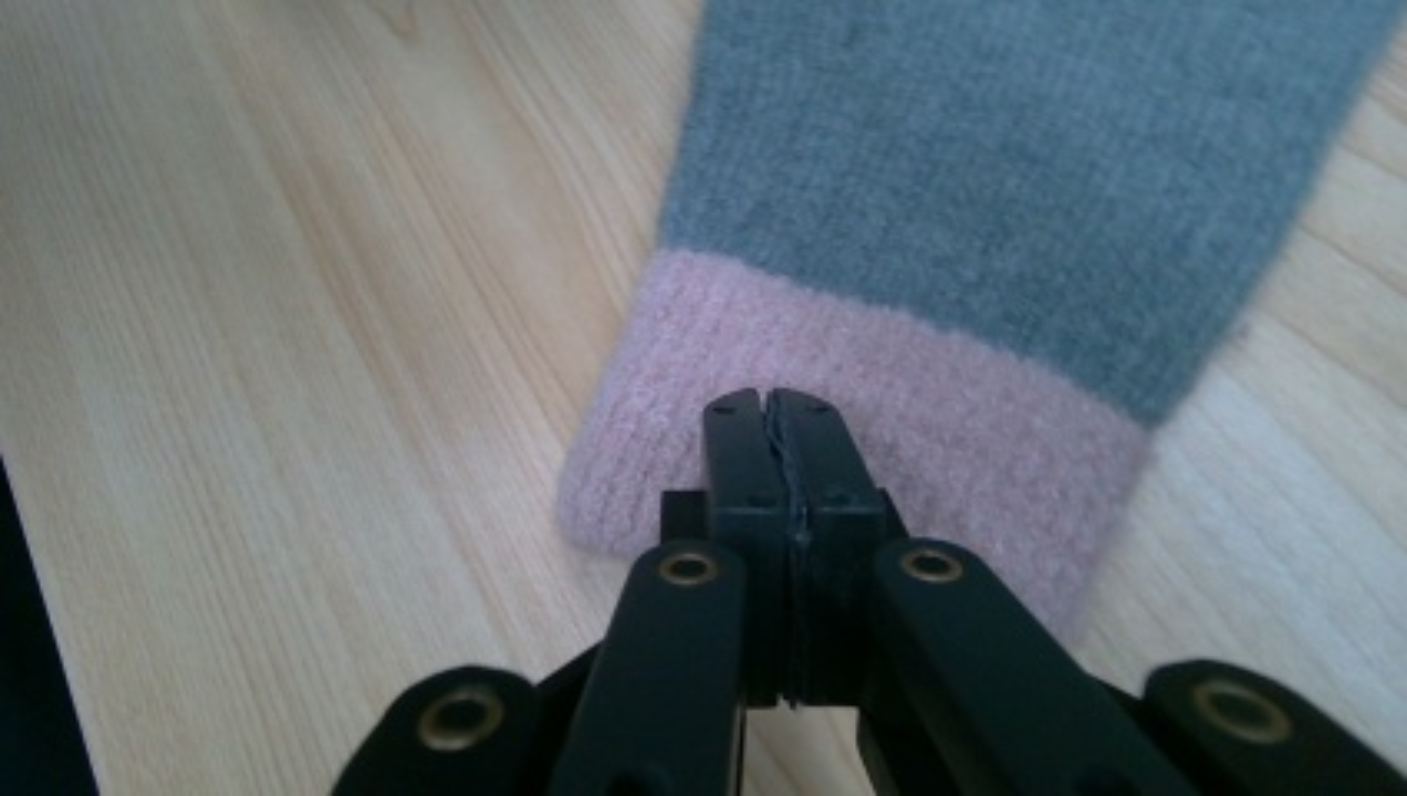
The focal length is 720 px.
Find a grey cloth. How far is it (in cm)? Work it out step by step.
Position in the image: (1017, 167)
Edge pixels: (665, 212), (1292, 212)
Span in pixels = 1292 - 665 = 627 px
Physical span ~ 10.5 cm
Distance = focal length * physical span / span in pixels = 720 * 10.5 / 627 = 12.1 cm
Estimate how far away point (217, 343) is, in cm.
15.4
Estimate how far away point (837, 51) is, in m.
0.134
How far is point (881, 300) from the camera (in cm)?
12.1
